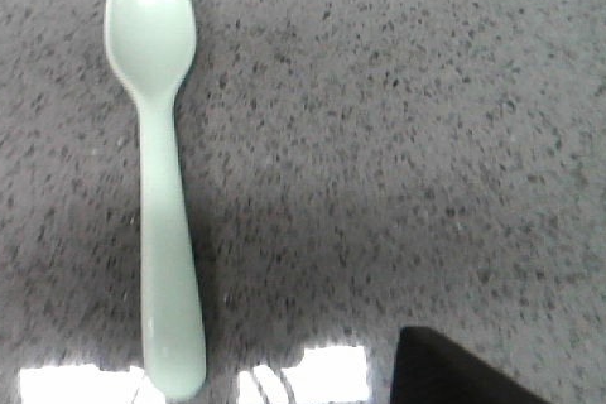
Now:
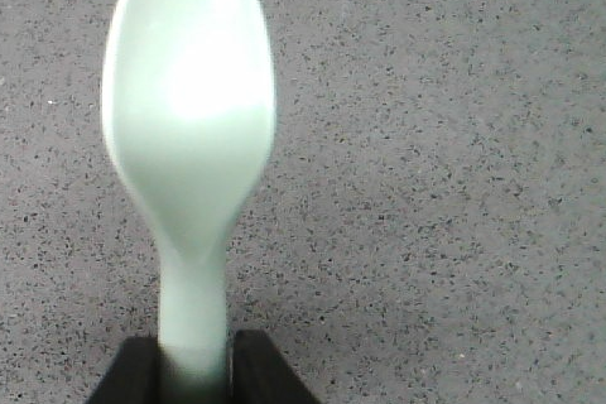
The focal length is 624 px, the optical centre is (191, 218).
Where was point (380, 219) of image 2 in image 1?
[447, 215]
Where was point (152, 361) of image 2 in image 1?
on the gripper
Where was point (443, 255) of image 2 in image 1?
[539, 274]
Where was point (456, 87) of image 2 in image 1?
[578, 2]
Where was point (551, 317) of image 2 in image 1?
out of view
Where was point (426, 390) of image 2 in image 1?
out of view
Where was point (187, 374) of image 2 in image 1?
moved
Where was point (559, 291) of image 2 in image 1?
out of view
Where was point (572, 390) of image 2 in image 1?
out of view
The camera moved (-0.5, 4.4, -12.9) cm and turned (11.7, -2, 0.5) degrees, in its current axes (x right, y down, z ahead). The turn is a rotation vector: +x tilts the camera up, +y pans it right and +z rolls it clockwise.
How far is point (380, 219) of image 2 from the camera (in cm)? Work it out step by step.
In image 1: (447, 215)
Lens distortion: small
With the camera's turn undone = (447, 215) rotated by (-11.7, 2, -0.5) degrees = (479, 343)
Shift in y = 343 - 219 = 124 px
Pixels from centre = 343 - 218 = 125 px
Depth = (focal length * move down - pixels from centre * move ahead) / shift = (624 * 4.4 - 125 * (-12.9)) / 124 = (2745.6 - (-1612.5)) / 124 = 4358.1 / 124 = 35.1 cm
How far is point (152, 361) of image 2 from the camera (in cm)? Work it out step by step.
In image 1: it moves with the camera, so can't triangulate
Depth ≈ 10.4 cm
